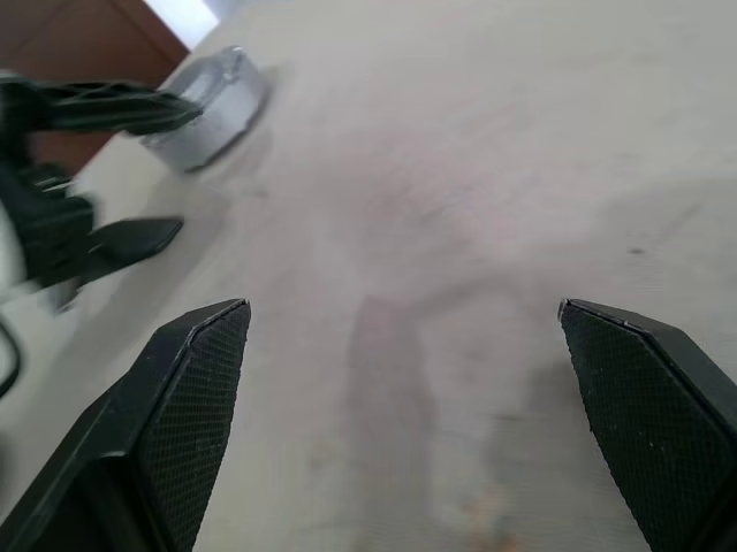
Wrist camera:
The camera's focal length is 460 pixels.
How far back from the lens is point <472, 314>?
about 12.5 centimetres
Checking: how far is point <674, 342> from my camera right now?
about 6.9 centimetres
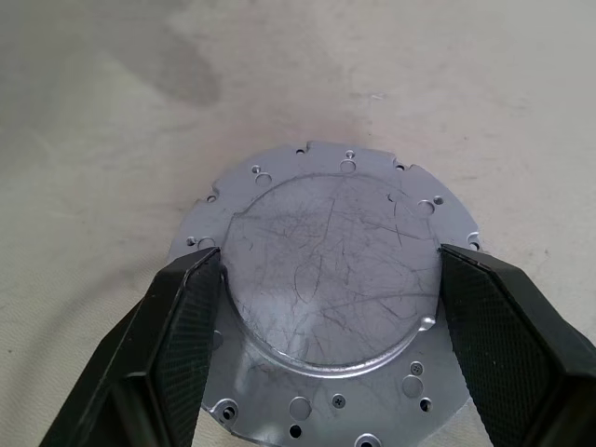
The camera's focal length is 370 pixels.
How far back from the lens is point <360, 422>?
about 8.3 centimetres
Checking: how far is point <174, 293> from my camera right now?
about 7.0 centimetres
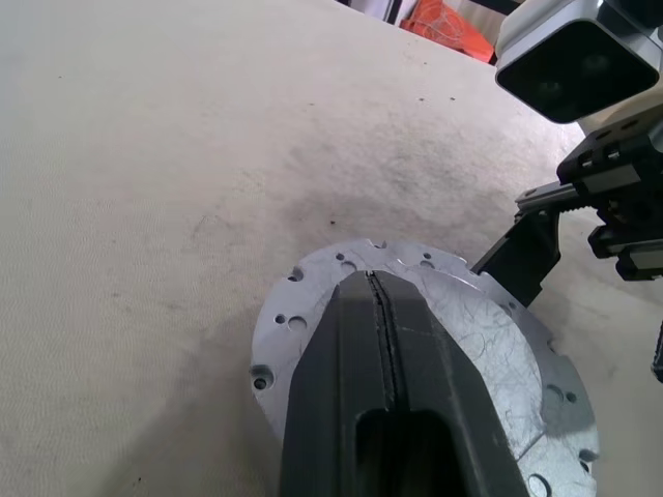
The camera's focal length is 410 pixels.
How far back from the lens is point <391, 226>?
about 18.4 centimetres
Checking: how far is point <127, 241> from my camera right now?
about 13.4 centimetres
